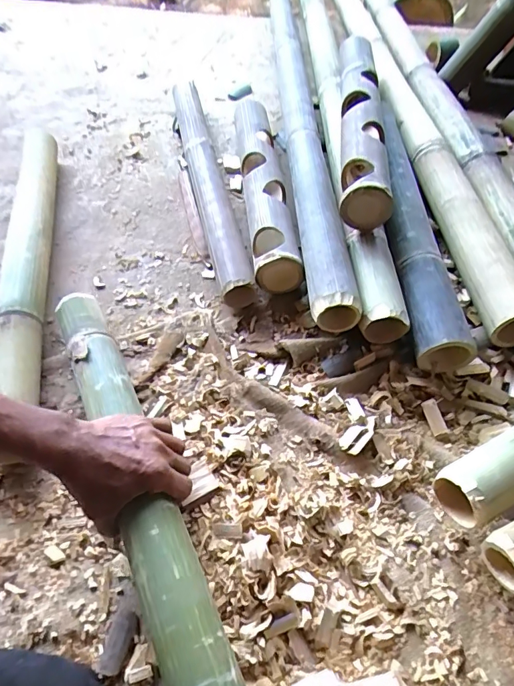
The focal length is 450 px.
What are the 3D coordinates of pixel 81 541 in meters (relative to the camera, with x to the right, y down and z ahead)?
(-0.196, 0.221, 0.497)

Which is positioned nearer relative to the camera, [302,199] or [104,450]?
[104,450]

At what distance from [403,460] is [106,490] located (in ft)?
1.127

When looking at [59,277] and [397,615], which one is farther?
[59,277]

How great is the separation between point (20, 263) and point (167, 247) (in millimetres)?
229

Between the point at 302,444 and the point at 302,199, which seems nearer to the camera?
the point at 302,444

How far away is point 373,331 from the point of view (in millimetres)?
607

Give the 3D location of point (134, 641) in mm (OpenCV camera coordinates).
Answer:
(-123, 300, 449)

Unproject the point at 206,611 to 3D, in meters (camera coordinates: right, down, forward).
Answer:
(-0.044, 0.234, 0.388)

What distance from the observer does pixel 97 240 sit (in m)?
0.782

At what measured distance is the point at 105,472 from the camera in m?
0.424

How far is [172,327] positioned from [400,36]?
3.667 feet

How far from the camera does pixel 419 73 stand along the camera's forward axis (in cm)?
102.6

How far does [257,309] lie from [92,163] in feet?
1.644

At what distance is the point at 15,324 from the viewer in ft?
1.927

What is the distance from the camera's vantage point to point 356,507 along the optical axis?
52.2 centimetres

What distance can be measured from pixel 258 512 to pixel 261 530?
0.077ft

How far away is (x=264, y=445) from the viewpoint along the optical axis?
0.557 meters

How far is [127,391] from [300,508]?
0.798ft

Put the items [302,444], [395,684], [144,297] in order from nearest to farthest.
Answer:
1. [395,684]
2. [302,444]
3. [144,297]

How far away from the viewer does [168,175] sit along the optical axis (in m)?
0.887

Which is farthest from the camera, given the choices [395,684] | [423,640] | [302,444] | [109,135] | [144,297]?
[109,135]

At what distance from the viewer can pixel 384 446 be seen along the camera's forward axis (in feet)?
1.814
